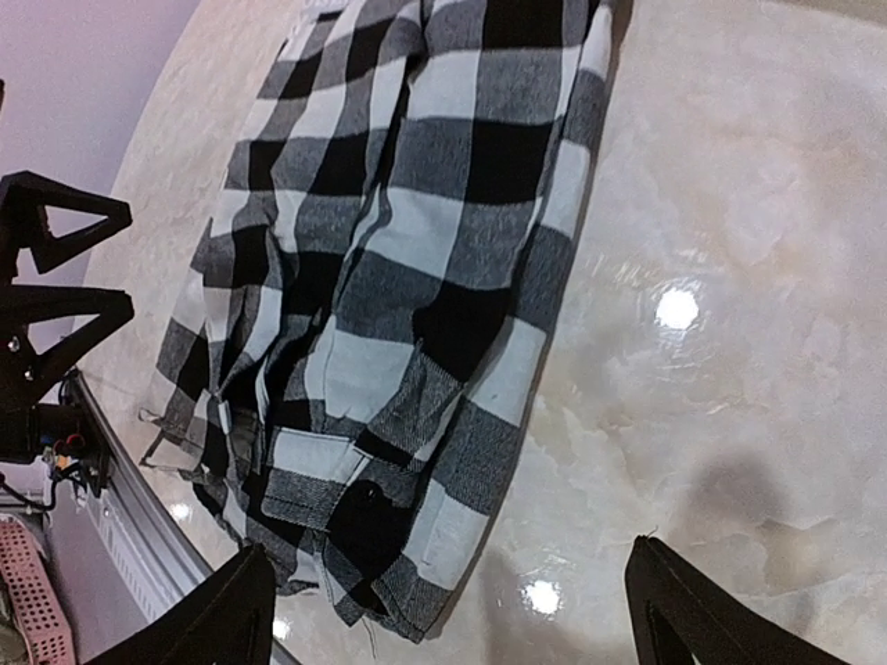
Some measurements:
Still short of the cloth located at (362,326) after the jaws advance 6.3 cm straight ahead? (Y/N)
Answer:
Y
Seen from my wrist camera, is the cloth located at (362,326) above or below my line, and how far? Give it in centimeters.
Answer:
0.8 cm up
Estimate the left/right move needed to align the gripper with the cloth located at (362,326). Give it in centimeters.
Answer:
3.5 cm to the left
